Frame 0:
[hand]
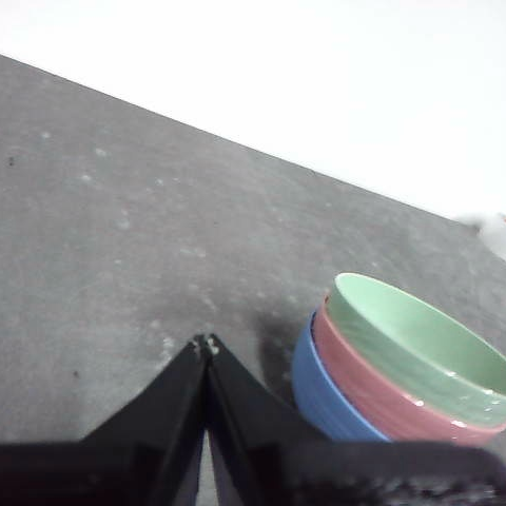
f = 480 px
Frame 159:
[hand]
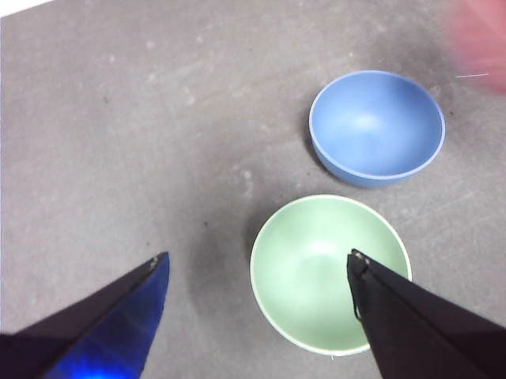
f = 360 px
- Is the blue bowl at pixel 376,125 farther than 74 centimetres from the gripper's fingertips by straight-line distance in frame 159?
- no
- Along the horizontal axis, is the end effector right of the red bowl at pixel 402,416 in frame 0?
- no
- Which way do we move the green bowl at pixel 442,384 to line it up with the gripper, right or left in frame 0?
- left
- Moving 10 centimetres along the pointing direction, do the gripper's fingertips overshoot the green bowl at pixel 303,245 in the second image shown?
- no
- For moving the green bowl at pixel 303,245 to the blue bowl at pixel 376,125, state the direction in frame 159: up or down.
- up
